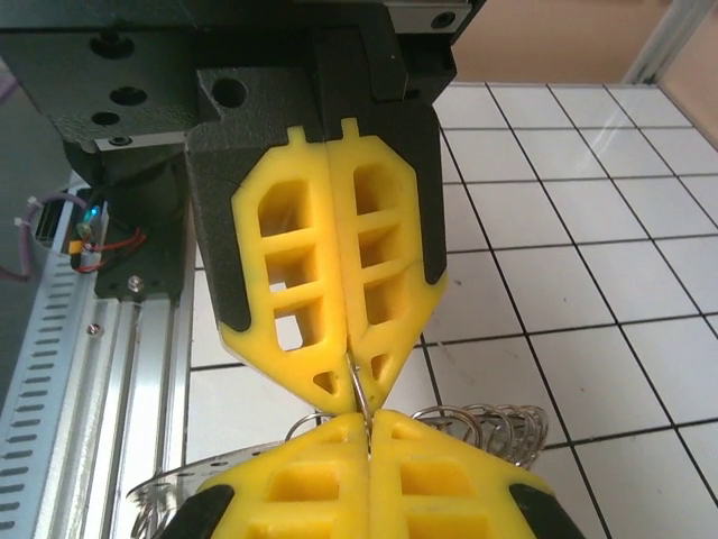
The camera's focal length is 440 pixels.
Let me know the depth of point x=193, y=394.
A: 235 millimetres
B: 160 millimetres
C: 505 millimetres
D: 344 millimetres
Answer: D
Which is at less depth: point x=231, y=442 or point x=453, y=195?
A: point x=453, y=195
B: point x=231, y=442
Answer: B
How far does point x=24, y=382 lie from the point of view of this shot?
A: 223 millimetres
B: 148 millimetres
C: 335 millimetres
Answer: C
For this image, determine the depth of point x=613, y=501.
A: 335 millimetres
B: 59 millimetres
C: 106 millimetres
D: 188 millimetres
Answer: A
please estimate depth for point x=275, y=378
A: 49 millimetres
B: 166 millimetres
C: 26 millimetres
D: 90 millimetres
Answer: D
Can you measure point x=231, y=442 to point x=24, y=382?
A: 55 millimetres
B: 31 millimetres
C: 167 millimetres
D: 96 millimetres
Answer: C
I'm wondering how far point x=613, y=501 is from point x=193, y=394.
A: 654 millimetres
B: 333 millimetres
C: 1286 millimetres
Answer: B
